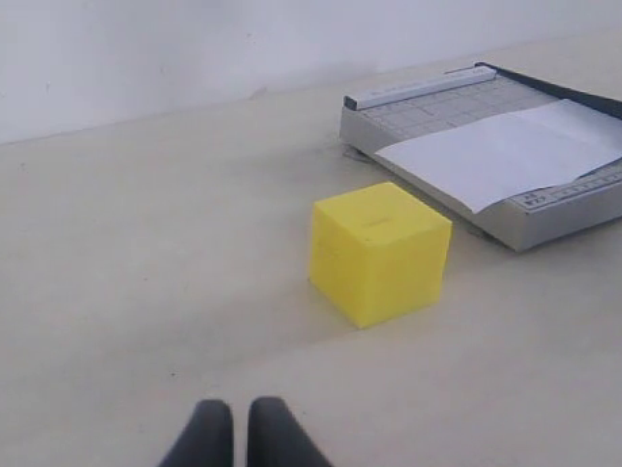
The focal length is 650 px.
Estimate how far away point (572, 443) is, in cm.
33.1
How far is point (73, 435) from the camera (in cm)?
33.7
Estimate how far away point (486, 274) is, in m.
0.447
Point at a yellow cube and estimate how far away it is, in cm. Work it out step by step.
Location: (377, 242)
Opposite edges: (310, 273), (449, 233)
Size in pixels = sqrt((449 - 310)**2 + (273 - 233)**2) = 145 px
Actual size ~ 9.0 cm
Distance from the camera = focal length * actual size / size in pixels = 650 * 9.0 / 145 = 40.3 cm
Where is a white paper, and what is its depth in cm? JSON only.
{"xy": [495, 159], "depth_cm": 50.0}
